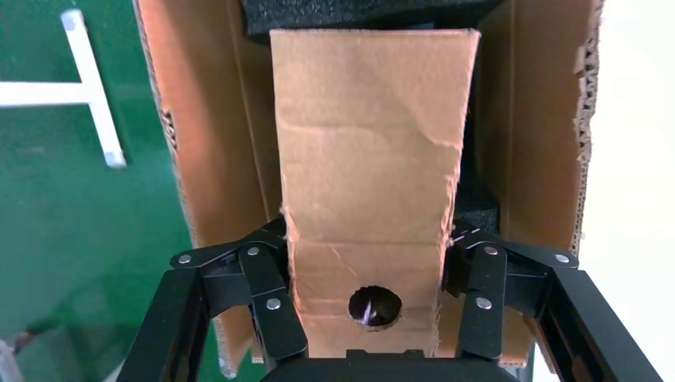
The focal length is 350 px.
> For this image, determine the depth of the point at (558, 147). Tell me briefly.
Estimated at 24.1 centimeters.
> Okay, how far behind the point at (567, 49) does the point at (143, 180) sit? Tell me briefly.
Approximately 89.5 centimeters.
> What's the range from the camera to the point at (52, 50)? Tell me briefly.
The depth is 97.5 centimeters.
